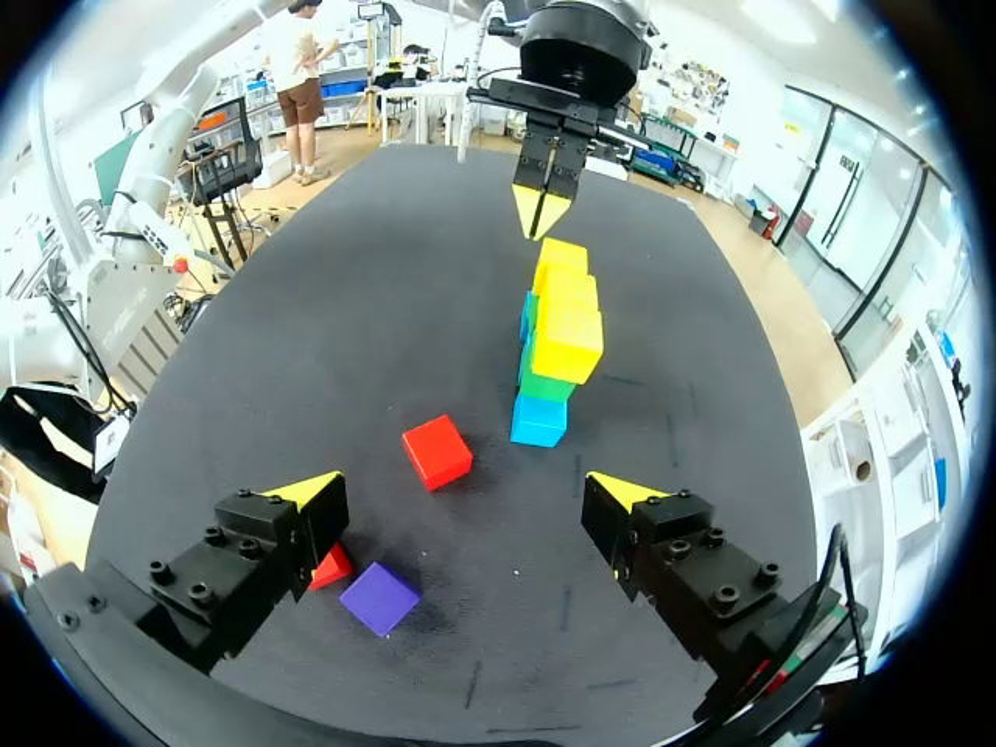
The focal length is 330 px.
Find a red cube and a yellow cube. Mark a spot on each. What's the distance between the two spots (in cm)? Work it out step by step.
Red cube: at (441, 458), depth ≈ 17.4 cm
Yellow cube: at (568, 327), depth ≈ 15.9 cm
Gap across the image ≈ 9.5 cm
Depth gap = 17.4 - 15.9 = 1.5 cm
Total distance = √(gap across the image² + depth gap²) = √(9.5² + 1.5²) = 9.6 cm
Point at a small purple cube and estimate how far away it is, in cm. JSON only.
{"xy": [378, 598], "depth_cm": 12.4}
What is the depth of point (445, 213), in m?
0.390
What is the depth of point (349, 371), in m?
0.239
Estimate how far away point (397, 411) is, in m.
0.222
